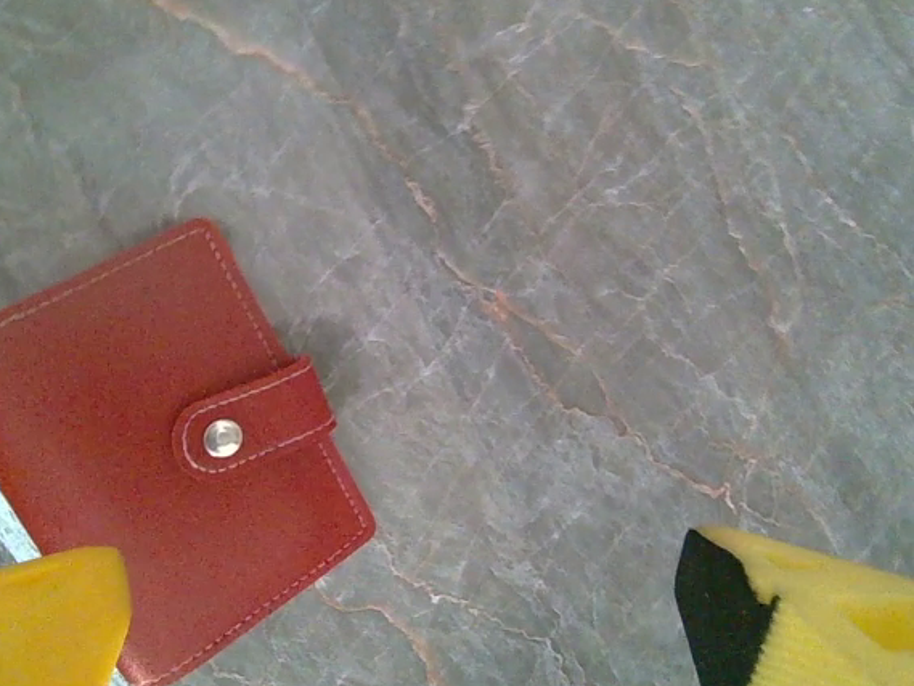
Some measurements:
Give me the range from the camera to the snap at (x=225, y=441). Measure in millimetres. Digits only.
158

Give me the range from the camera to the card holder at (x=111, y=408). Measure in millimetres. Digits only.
154

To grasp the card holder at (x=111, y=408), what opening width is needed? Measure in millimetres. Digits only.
75

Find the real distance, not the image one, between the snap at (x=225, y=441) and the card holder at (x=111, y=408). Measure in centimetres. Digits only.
2.8

